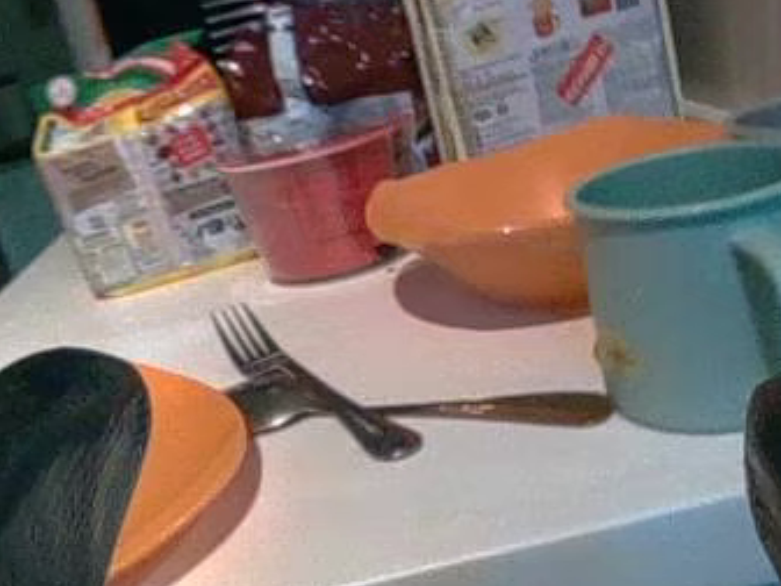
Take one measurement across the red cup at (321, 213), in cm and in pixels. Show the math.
True size ≈ 7.8 cm
Edges: (307, 149), (334, 274)
Size in pixels = √((334 − 307)² + (274 − 149)²) = 128 px
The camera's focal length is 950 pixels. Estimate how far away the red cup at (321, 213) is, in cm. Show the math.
Distance = focal length × true size ÷ size in pixels = 950 × 7.8 ÷ 128 = 57.9 cm
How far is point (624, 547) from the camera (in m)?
0.280
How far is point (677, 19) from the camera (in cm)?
61.2
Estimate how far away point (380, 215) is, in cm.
48.8
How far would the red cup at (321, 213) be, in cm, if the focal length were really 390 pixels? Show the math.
Distance = focal length × true size ÷ size in pixels = 390 × 7.8 ÷ 128 = 23.8 cm
